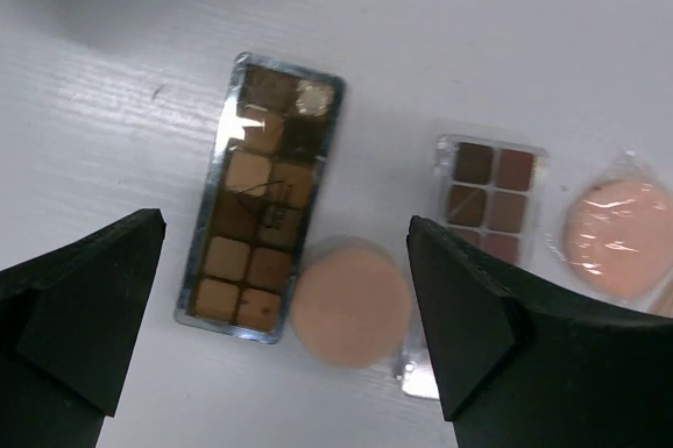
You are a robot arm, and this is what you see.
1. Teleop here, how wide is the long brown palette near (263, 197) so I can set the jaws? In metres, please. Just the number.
0.051
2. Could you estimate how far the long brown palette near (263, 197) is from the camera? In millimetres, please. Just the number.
215
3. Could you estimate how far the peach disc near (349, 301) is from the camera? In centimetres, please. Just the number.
21.9
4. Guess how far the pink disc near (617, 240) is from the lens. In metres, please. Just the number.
0.222
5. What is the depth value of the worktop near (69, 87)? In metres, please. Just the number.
0.213
